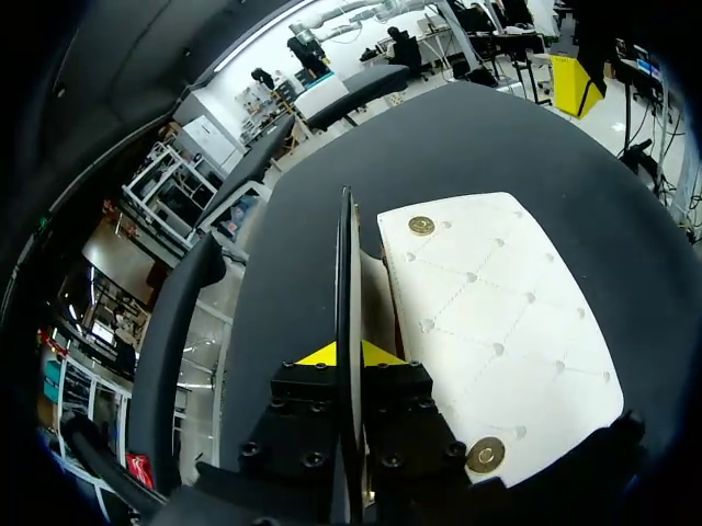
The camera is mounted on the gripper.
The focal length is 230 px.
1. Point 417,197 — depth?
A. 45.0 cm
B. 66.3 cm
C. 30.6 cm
C. 30.6 cm
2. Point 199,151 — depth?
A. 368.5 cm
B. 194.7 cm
A. 368.5 cm
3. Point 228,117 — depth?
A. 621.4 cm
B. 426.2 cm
B. 426.2 cm
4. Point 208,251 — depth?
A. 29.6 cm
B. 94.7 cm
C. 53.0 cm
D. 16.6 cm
B. 94.7 cm
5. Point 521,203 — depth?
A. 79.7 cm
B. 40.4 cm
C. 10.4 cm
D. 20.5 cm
D. 20.5 cm
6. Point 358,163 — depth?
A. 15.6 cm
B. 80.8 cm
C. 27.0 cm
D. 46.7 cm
D. 46.7 cm
